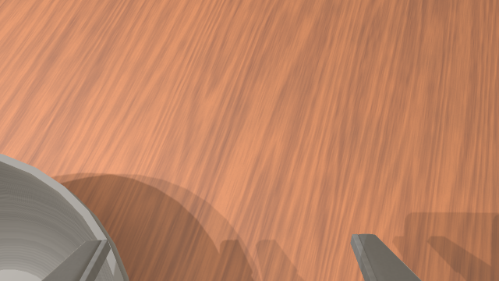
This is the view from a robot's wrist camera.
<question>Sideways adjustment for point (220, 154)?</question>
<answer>left 0.5 inches</answer>
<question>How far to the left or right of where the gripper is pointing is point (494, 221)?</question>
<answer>right 6.9 inches</answer>
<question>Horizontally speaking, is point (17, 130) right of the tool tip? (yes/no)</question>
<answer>no</answer>
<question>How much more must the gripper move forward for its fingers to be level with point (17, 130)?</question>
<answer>about 3.9 inches</answer>
